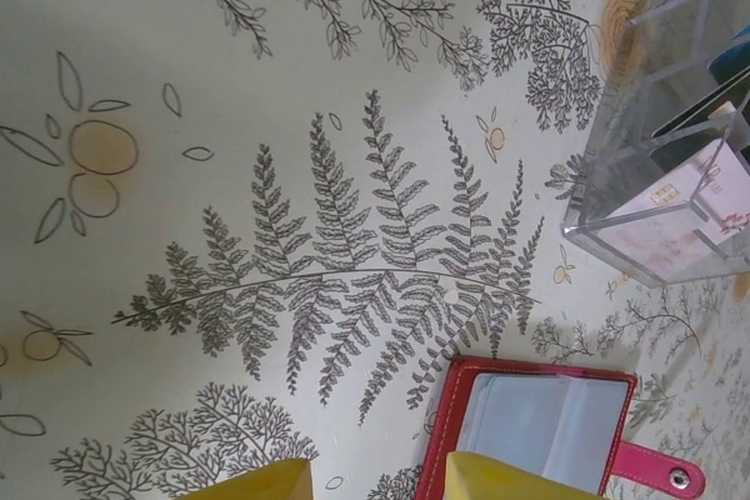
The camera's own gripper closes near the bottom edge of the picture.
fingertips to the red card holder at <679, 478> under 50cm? yes
